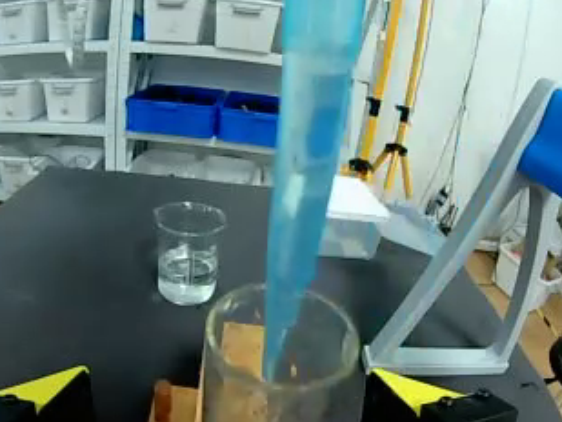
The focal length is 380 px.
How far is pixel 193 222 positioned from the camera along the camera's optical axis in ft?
1.19

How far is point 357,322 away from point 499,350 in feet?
0.51

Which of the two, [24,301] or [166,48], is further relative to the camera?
[166,48]

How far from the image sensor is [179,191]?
1.934 ft

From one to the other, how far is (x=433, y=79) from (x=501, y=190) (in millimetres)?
2274

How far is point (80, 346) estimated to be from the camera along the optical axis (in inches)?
10.83

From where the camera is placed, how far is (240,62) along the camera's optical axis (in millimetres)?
2114

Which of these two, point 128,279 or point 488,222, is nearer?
point 488,222

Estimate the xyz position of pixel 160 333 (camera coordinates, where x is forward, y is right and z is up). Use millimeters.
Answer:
(311, -104, -107)

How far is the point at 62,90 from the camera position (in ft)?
5.18

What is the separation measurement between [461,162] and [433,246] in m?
2.25

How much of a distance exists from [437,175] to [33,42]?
254.3 centimetres

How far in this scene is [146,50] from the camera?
5.001 ft

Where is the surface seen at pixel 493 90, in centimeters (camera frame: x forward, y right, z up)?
(226.3, 148.1, 84.3)

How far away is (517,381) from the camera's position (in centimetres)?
31.7

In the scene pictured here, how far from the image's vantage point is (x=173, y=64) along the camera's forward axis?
2.07 metres

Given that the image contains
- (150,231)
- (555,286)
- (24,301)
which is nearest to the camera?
(24,301)
